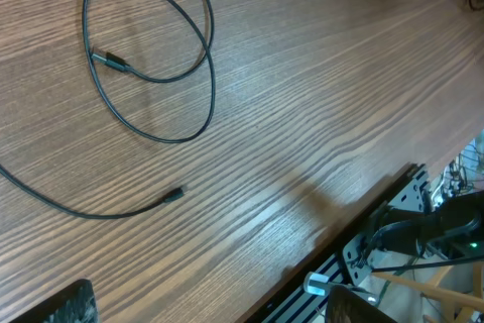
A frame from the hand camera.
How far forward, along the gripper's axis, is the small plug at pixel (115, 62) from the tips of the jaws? 23.9 cm
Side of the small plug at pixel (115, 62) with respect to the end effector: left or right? Left
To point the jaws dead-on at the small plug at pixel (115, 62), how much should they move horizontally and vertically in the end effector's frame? Left: 9.0 cm, up: 4.1 cm
